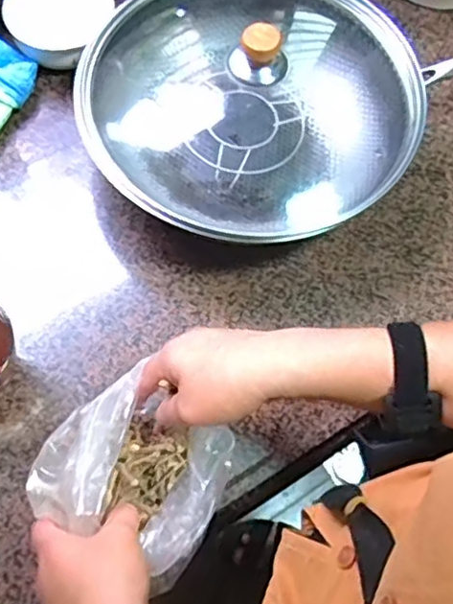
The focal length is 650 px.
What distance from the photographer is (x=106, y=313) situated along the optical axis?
2.051 feet

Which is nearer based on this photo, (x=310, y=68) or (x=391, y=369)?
(x=391, y=369)

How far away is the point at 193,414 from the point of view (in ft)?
1.516

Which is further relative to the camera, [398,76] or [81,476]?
[398,76]

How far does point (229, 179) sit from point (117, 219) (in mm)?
125

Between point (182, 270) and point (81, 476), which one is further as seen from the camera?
point (182, 270)

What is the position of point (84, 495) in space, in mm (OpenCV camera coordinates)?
(-102, 138, 475)

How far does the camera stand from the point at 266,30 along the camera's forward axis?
567 millimetres

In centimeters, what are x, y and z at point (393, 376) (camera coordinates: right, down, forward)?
(10.6, 4.7, 42.4)

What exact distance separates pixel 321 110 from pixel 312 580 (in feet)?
1.628

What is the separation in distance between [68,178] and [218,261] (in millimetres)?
195

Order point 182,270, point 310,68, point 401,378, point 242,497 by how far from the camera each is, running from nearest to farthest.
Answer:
point 401,378, point 242,497, point 182,270, point 310,68

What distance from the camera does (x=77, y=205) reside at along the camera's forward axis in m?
0.712

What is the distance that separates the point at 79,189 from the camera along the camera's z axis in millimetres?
708

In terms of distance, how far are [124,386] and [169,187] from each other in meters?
0.246

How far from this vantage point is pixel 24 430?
58.1 cm

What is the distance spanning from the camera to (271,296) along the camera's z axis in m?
0.648

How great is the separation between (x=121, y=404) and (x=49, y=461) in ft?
0.263

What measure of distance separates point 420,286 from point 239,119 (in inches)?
10.57

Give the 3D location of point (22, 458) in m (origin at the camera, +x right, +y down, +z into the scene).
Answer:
(-0.179, 0.136, 0.571)

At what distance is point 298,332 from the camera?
1.498 ft

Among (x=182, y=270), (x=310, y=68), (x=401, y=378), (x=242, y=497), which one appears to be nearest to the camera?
(x=401, y=378)

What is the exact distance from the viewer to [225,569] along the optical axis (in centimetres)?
125.1
